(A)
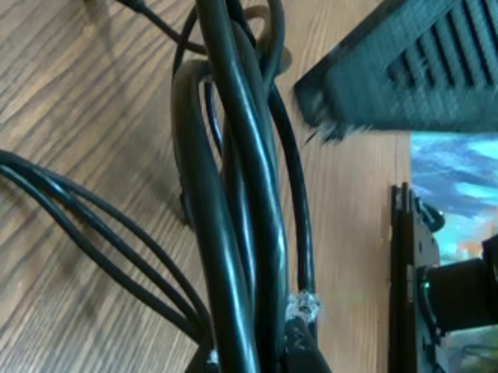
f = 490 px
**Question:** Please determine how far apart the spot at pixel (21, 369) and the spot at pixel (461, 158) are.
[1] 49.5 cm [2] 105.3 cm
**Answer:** 2

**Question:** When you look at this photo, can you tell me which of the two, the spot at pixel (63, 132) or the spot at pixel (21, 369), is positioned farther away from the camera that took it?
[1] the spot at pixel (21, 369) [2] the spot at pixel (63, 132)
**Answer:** 2

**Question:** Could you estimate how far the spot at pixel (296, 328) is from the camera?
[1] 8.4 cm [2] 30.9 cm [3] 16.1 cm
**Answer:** 1

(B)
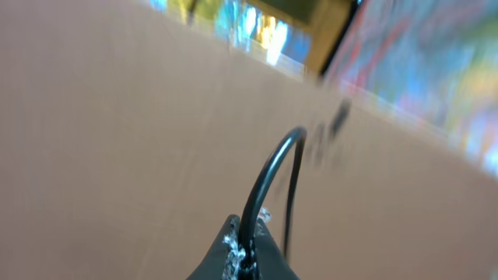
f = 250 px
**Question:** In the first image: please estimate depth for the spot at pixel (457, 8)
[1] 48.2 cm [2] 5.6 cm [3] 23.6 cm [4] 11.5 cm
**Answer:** 4

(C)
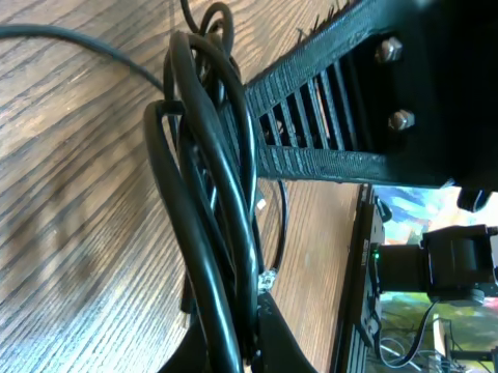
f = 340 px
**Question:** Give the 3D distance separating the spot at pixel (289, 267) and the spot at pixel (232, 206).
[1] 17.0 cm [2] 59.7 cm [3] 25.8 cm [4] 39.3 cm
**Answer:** 3

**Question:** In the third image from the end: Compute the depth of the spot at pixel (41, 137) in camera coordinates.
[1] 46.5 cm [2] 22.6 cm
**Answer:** 2

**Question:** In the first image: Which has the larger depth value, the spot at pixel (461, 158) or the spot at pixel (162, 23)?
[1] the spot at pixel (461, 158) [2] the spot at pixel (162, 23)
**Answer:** 1

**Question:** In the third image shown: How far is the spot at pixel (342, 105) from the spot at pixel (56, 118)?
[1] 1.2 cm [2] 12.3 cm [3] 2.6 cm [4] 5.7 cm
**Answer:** 2

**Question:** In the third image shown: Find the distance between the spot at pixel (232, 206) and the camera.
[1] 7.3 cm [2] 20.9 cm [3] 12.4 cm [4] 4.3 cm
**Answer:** 1

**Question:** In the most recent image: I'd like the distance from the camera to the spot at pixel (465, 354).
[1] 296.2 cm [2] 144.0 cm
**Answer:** 2

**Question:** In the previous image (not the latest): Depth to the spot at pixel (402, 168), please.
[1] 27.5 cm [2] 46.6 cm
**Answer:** 1

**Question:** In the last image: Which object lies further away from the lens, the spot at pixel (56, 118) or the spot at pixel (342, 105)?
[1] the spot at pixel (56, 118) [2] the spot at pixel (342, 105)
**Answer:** 1

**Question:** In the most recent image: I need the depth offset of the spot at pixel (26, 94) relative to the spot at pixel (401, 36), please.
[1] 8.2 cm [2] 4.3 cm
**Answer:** 2

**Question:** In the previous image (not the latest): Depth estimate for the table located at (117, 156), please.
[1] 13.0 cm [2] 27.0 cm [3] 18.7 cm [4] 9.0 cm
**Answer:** 2

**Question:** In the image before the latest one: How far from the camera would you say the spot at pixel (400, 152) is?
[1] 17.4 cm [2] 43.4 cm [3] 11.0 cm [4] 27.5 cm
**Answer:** 4

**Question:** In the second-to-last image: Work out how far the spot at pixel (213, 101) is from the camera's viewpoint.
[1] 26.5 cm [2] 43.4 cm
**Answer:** 1

